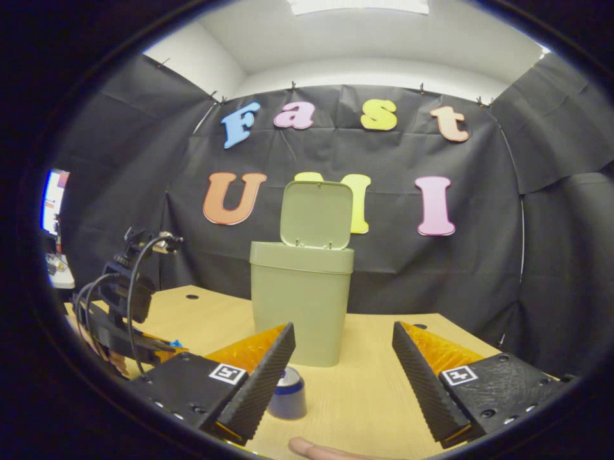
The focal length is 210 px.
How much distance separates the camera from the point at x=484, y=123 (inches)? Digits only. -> 25.2
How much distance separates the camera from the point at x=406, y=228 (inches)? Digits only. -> 30.4
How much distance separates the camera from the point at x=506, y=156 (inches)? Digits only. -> 23.2
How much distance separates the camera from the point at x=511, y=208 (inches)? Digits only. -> 22.6
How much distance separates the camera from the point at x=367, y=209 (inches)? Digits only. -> 33.6
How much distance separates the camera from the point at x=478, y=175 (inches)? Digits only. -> 25.9
